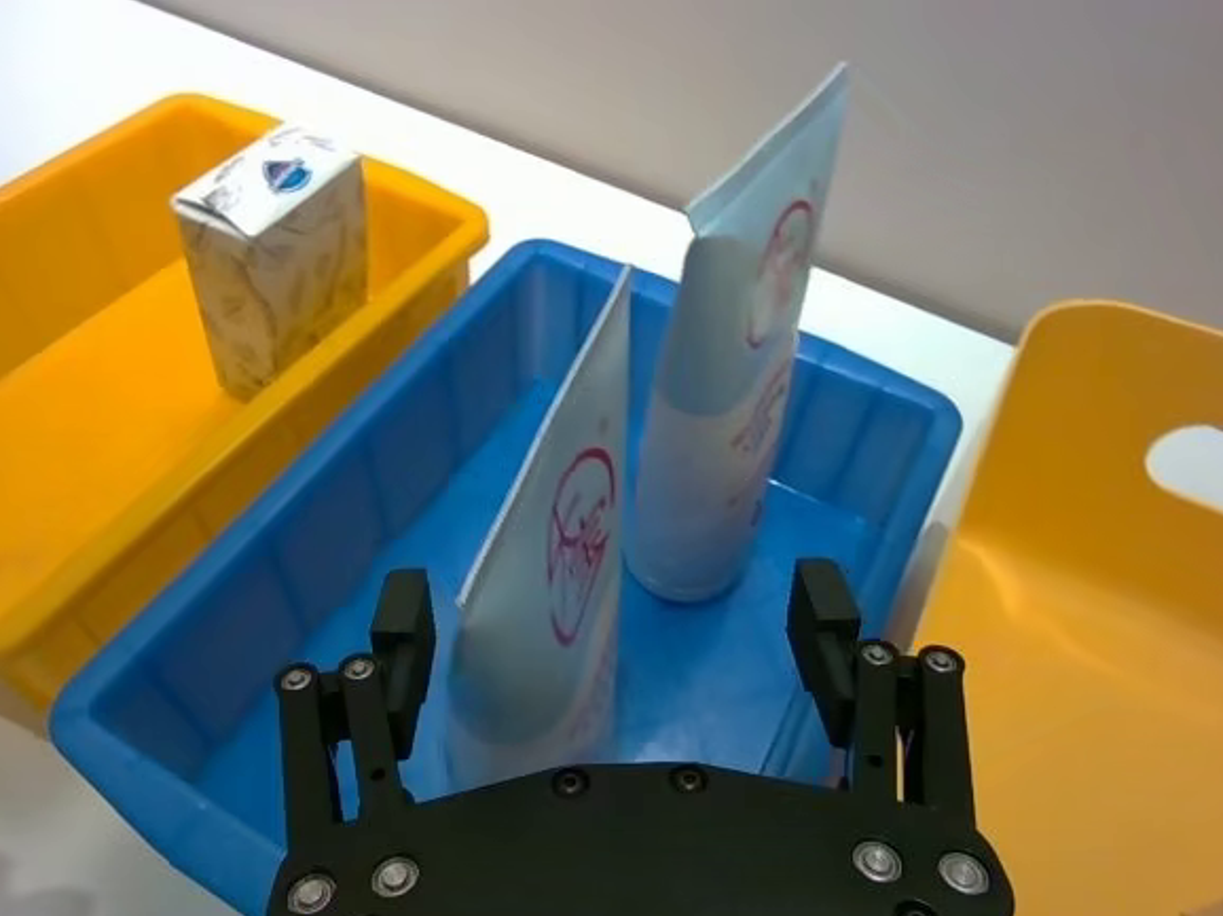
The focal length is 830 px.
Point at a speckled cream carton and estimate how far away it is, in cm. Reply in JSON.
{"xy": [271, 221], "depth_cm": 26.6}
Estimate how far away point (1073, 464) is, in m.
0.281
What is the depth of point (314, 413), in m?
0.272
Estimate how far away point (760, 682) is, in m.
0.293
